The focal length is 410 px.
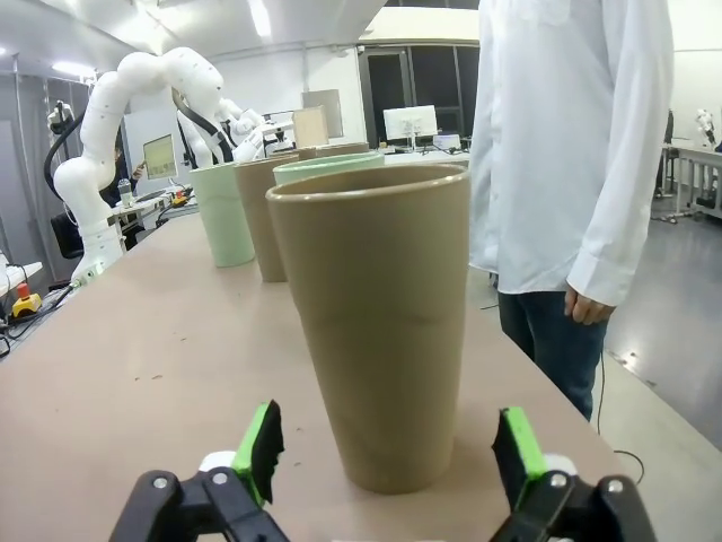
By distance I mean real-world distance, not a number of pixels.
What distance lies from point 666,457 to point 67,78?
6.758 metres

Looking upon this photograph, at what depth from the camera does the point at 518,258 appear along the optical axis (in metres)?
0.628

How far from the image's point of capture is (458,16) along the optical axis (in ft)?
17.358

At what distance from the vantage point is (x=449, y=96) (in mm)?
6018

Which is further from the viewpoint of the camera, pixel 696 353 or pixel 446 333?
pixel 696 353

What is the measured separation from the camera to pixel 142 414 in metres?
0.279

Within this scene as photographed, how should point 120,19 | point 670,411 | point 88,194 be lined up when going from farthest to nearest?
point 120,19, point 670,411, point 88,194

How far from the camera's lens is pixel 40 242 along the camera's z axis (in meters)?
3.942

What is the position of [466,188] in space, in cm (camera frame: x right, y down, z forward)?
(4.0, -3.6, 14.8)

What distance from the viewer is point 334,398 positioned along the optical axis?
0.181m

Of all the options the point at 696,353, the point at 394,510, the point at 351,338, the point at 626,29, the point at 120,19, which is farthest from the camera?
the point at 120,19

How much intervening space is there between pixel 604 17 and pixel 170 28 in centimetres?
485.9

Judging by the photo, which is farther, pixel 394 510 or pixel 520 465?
pixel 394 510

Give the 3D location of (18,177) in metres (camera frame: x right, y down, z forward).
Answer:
(-3.945, -1.215, 3.322)

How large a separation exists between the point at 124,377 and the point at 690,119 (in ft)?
18.513

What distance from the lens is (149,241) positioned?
932 millimetres

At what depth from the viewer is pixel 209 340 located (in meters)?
0.393

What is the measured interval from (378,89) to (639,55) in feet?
19.906

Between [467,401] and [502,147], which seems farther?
[502,147]

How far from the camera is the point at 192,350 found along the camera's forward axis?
1.232 feet

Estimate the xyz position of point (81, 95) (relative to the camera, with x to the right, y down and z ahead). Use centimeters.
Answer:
(-407.7, -274.2, 442.8)

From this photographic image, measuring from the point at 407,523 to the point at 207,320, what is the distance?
0.338m

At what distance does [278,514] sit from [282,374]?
142 millimetres
